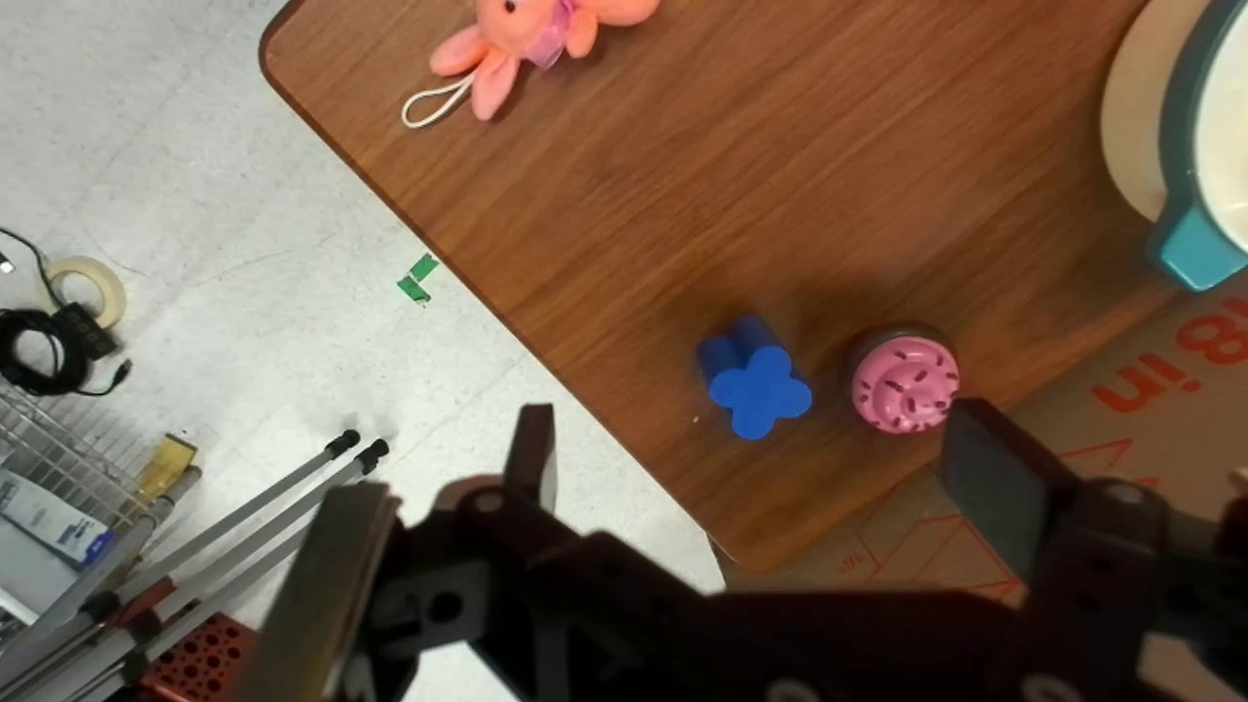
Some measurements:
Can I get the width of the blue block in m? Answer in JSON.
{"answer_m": 0.036}
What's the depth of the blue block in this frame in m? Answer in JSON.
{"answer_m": 0.295}
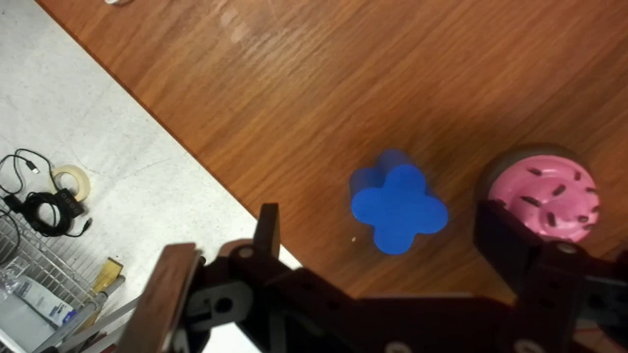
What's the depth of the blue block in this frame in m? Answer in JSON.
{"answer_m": 0.159}
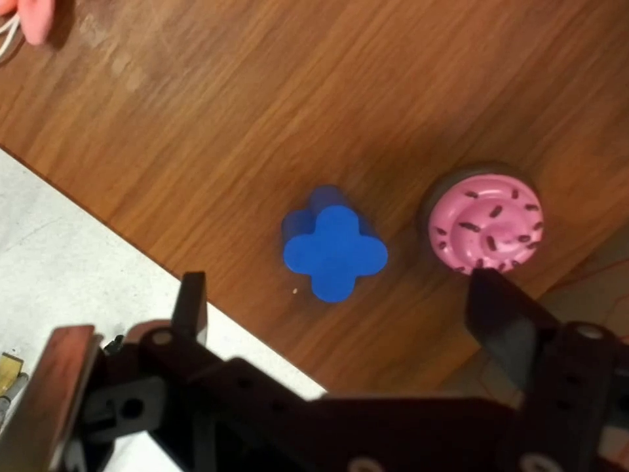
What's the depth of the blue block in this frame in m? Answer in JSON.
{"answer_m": 0.198}
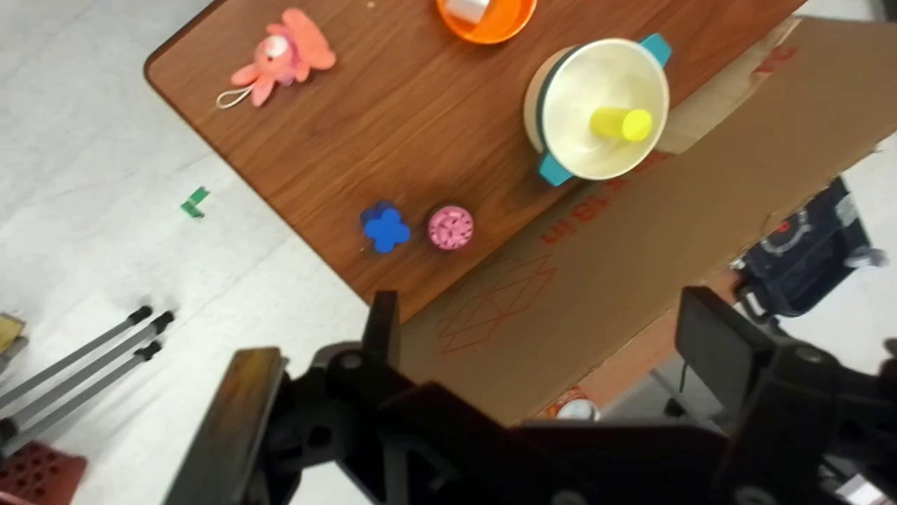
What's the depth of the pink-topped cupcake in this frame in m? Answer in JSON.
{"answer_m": 0.482}
